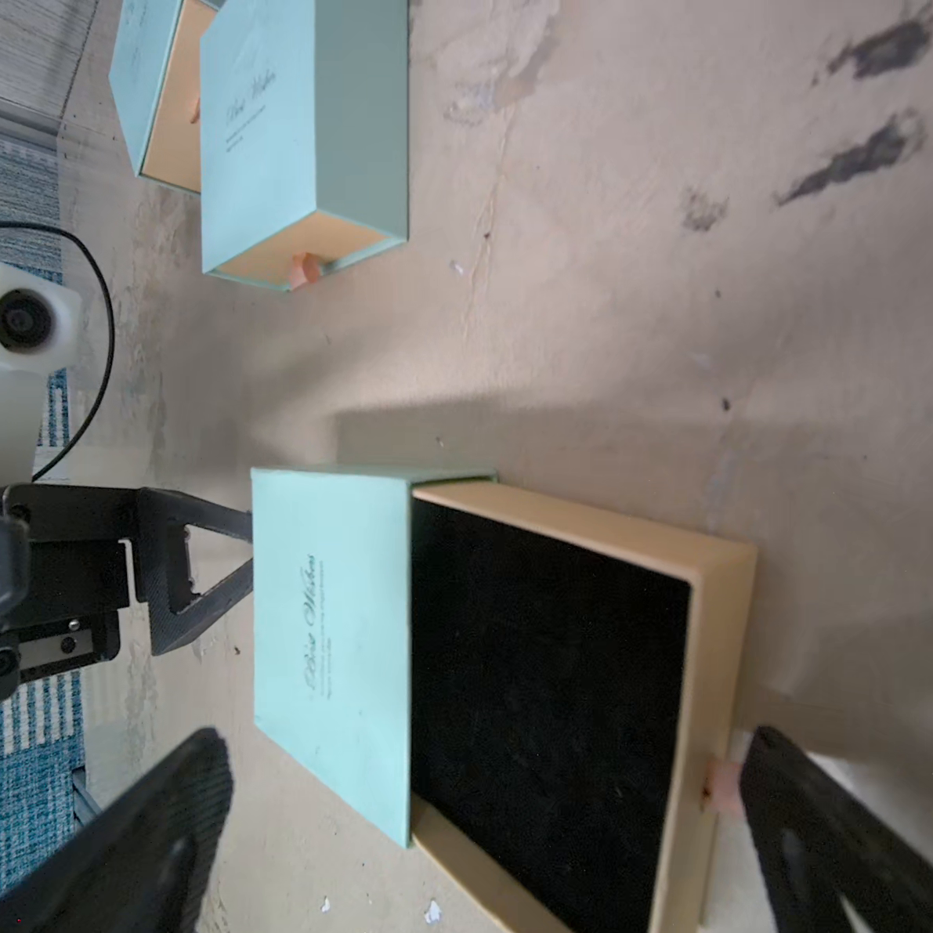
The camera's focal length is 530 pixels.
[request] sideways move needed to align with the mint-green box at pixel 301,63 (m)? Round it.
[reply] 0.06 left
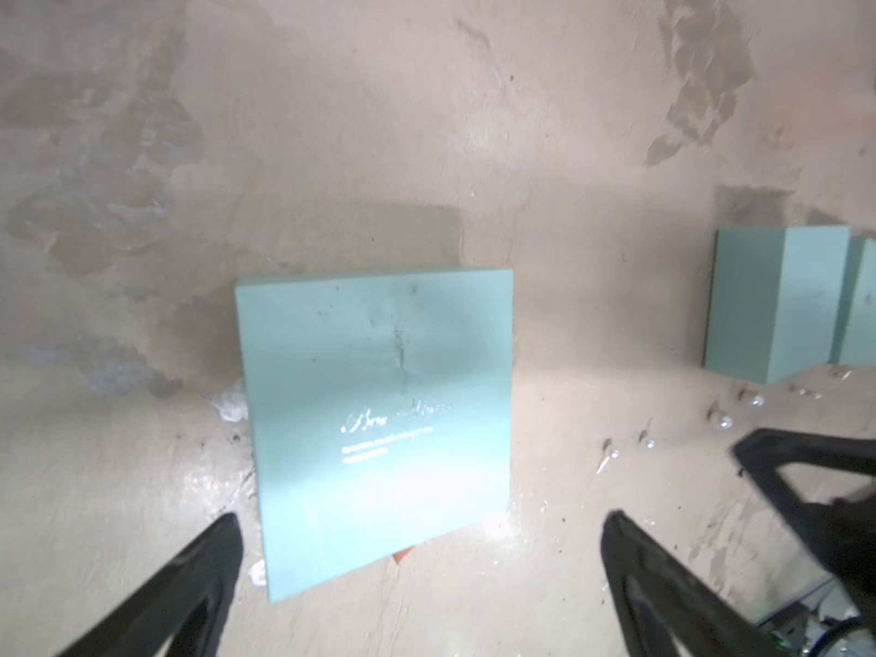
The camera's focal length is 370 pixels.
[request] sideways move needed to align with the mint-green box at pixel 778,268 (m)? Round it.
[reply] 0.21 right
